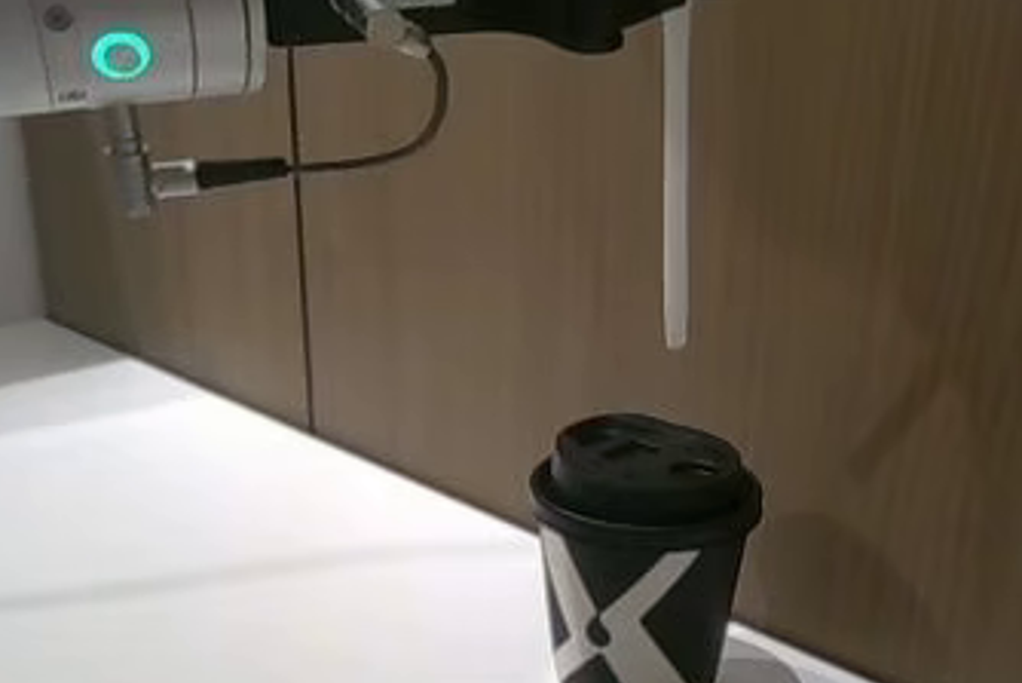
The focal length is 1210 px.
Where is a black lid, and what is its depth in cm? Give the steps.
Location: (625, 470)
Opposite edges: (540, 470), (748, 470)
Apparent size = 748 - 540 = 208 px
Physical size ≈ 7.9 cm
Distance from the camera = focal length · physical size / apparent size = 1210 · 7.9 / 208 = 46.0 cm
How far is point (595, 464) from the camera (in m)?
0.450
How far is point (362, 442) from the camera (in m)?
0.736
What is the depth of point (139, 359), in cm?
89.0
